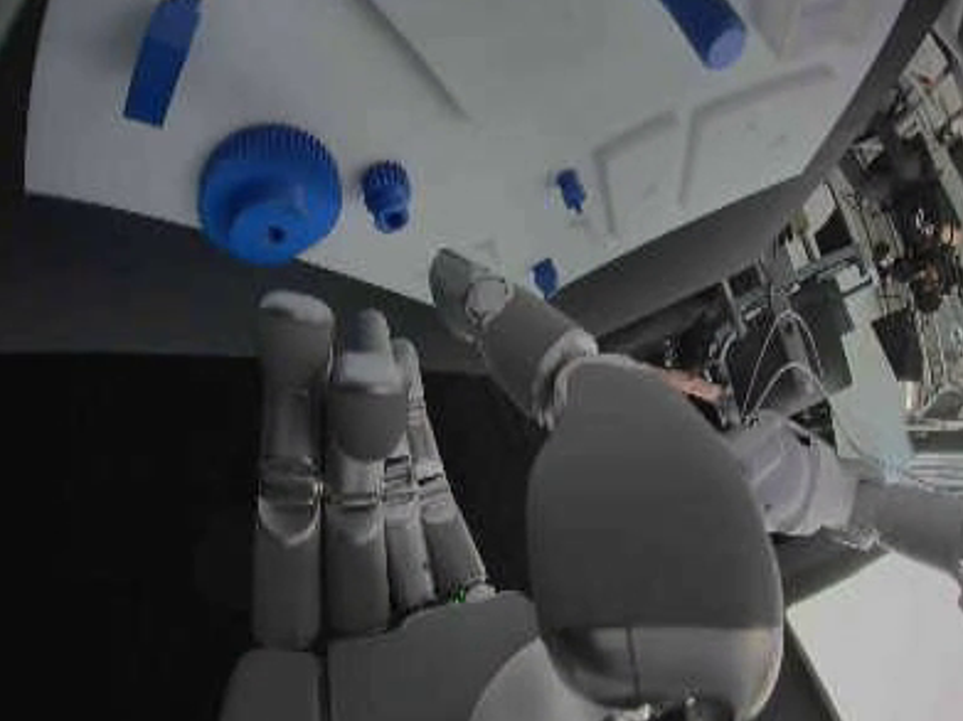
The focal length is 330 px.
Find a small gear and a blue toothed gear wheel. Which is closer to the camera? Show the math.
Small gear: pixel (385, 190), depth ≈ 12.5 cm
Blue toothed gear wheel: pixel (269, 190), depth ≈ 9.3 cm
Comparison: 9.3 < 12.5
Closer to the camera: blue toothed gear wheel
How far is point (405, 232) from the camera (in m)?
0.181
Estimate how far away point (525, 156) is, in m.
0.155
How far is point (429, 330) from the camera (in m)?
0.353
